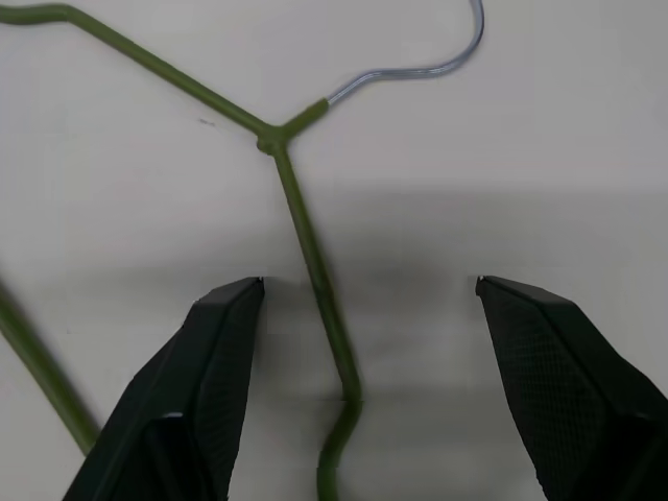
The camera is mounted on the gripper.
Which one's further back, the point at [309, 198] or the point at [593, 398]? The point at [309, 198].
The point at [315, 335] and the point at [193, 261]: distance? 3.6 centimetres.
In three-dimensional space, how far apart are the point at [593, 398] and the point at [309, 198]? 7.3 centimetres.
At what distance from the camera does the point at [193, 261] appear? 10.1 centimetres.
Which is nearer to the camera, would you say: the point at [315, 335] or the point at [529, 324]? The point at [529, 324].
